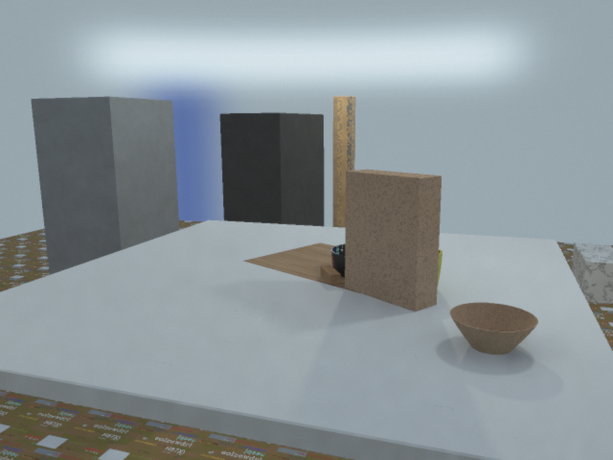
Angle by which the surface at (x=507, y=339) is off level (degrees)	56°
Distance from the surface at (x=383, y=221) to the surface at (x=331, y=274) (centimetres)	17.0 cm
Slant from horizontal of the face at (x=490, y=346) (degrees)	54°
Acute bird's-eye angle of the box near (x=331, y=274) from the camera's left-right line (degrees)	76°
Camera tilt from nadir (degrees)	79°
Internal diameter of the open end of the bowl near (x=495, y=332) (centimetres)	10.9 cm
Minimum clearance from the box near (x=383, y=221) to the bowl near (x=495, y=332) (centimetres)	9.9 cm
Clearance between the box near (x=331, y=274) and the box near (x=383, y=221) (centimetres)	2.2 cm
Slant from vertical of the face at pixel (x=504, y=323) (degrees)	35°
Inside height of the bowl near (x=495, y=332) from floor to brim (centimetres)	3.8 cm
